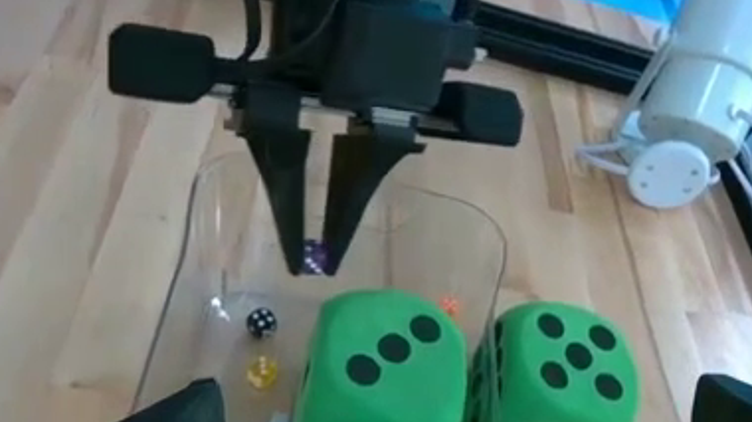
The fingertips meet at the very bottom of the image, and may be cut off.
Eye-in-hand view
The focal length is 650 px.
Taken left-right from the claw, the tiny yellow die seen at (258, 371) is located 0.10 metres left.
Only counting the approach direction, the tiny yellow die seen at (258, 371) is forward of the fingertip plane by 0.25 metres.
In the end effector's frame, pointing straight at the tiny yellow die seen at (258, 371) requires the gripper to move down.
